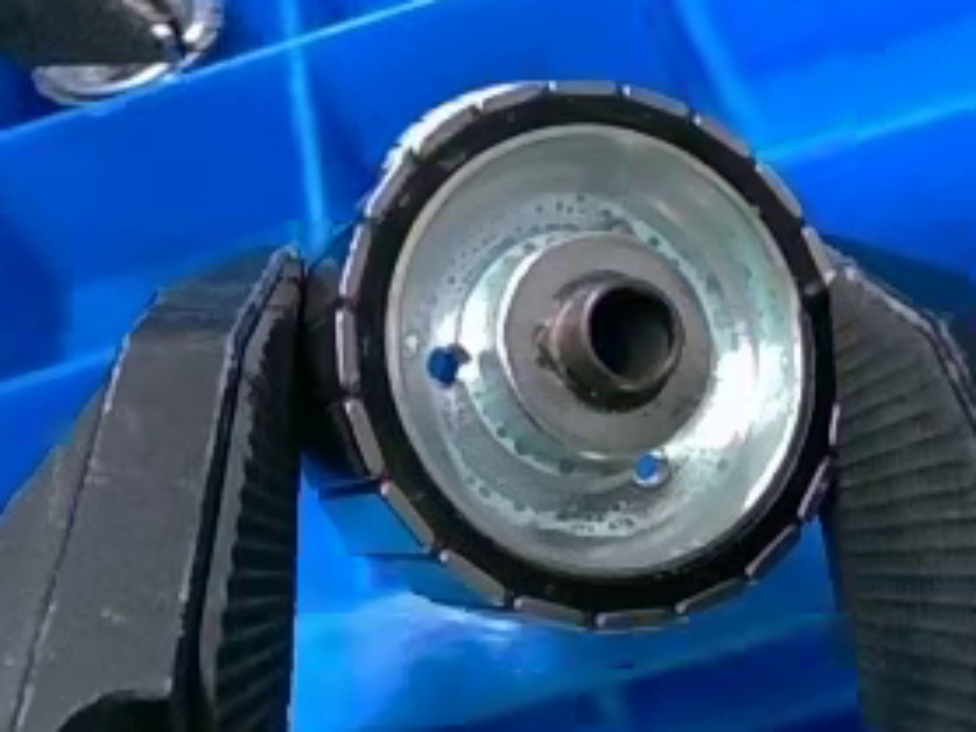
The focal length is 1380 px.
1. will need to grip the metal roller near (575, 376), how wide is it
0.036 meters
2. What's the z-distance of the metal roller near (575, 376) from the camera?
0.097 meters
